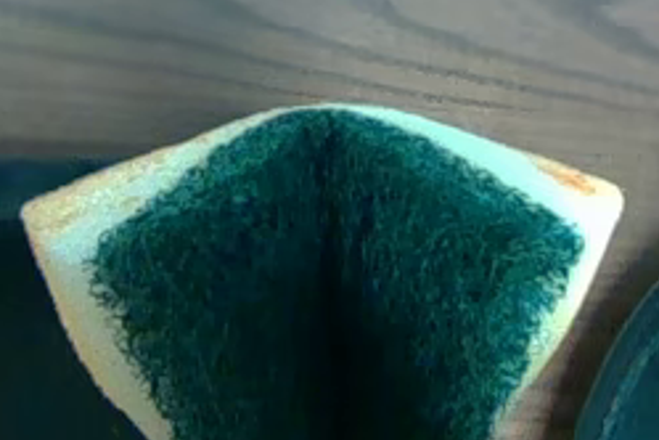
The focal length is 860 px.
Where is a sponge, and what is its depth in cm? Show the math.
Location: (316, 271)
Opposite edges: (148, 439), (457, 130)
Apparent span = √((457 - 148)² + (439 - 130)²) = 437 px
True span ≈ 4.1 cm
Depth = focal length × true span / apparent span = 860 × 4.1 / 437 = 8.1 cm
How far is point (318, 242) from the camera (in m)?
0.080
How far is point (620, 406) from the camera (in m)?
0.319
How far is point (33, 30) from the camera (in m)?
0.345
